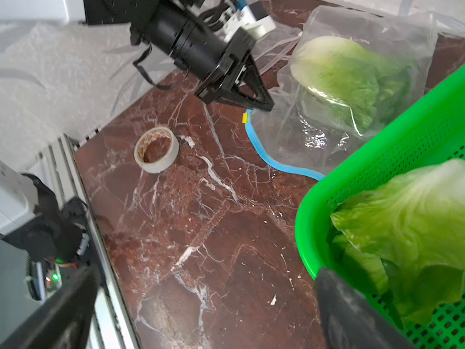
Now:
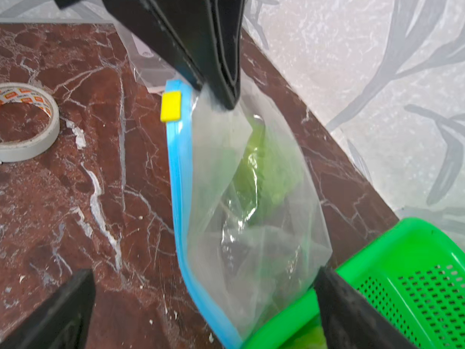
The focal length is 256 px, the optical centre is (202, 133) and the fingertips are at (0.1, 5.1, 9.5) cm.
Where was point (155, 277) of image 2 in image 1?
[260, 198]
